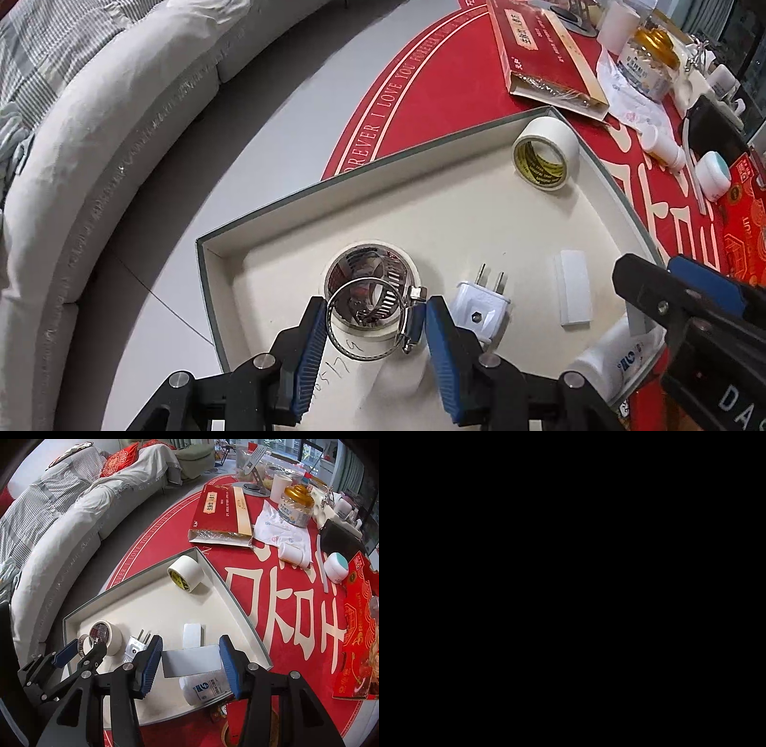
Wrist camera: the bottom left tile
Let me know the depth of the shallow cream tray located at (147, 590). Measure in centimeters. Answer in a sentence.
Seen from the camera, the shallow cream tray located at (147, 590) lies at a depth of 23.7 cm.
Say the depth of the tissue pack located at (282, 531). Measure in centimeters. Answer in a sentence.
The tissue pack located at (282, 531) sits 26.5 cm from the camera.
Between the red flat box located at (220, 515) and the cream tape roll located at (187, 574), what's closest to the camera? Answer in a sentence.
Looking at the red flat box located at (220, 515) and the cream tape roll located at (187, 574), what sits nearer the lens is the cream tape roll.
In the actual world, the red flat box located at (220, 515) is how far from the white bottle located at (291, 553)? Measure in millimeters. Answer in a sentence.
The red flat box located at (220, 515) and the white bottle located at (291, 553) are 170 mm apart.
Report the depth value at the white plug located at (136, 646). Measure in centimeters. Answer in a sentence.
The z-distance from the camera to the white plug located at (136, 646) is 18.0 cm.
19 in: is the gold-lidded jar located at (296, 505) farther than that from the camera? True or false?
False
